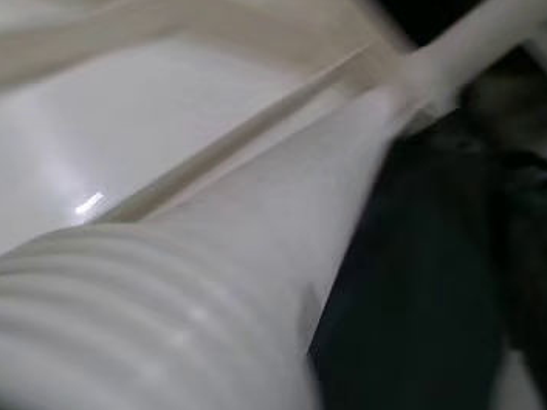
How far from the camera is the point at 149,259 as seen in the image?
75mm

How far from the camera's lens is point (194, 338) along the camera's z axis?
0.07 m

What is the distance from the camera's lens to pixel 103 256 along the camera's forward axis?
75mm

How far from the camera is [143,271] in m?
0.07

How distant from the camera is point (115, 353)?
6.6 centimetres

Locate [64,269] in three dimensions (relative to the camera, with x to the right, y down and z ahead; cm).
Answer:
(-2.4, 0.7, 7.1)

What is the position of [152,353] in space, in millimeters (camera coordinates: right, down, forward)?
(-13, 16, 68)

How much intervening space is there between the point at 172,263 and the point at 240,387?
1.7 cm

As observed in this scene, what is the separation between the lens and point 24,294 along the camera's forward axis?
2.59 inches

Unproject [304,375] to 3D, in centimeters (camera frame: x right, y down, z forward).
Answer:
(0.5, 2.7, 10.3)

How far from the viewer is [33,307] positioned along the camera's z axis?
65 millimetres

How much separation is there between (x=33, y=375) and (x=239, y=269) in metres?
0.03

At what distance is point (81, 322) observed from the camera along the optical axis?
66 mm

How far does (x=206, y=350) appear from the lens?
2.75 inches
